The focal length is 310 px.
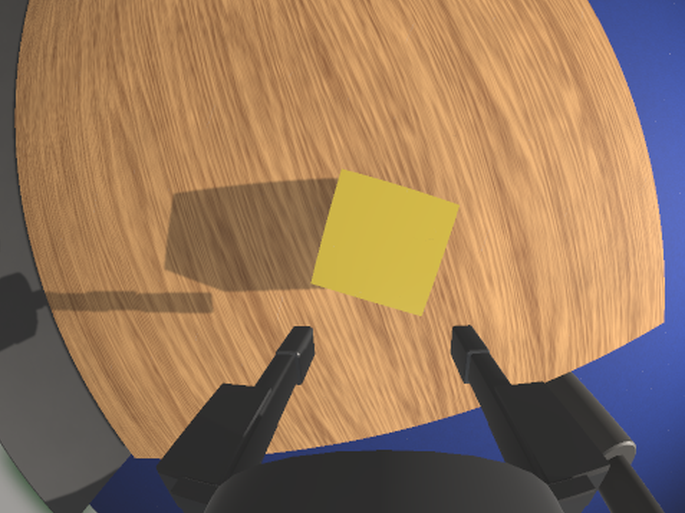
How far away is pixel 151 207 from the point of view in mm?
247

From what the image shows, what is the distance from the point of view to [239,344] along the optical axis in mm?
257

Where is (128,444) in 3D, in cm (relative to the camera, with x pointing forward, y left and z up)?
(32.9, 33.0, -26.5)

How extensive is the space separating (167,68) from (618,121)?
1.302 feet

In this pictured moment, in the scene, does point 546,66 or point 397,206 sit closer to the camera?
point 397,206

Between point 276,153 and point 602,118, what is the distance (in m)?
0.27

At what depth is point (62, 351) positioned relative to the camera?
13.18 inches

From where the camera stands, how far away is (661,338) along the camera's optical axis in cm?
87.4

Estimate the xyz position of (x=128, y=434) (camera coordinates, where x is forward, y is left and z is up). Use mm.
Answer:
(322, 316, -241)

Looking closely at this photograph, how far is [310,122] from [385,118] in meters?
0.05

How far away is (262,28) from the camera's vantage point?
205mm

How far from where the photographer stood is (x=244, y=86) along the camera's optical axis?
216 millimetres

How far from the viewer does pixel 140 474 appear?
1.56 meters

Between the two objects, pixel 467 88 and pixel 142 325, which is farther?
pixel 142 325

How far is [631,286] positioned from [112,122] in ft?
1.71

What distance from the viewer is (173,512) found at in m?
1.62

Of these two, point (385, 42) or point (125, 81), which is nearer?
point (385, 42)
